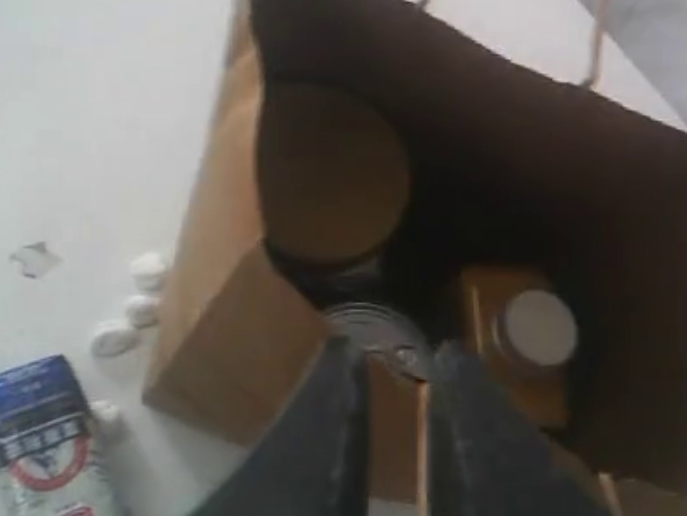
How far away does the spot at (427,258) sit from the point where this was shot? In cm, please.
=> Its depth is about 51 cm.
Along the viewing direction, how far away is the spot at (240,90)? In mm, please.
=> Close to 296 mm.
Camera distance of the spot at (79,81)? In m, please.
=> Close to 0.56 m.
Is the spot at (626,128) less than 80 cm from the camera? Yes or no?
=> Yes.
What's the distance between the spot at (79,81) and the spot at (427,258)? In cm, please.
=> 25 cm or so.
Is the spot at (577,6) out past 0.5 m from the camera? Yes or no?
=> Yes.
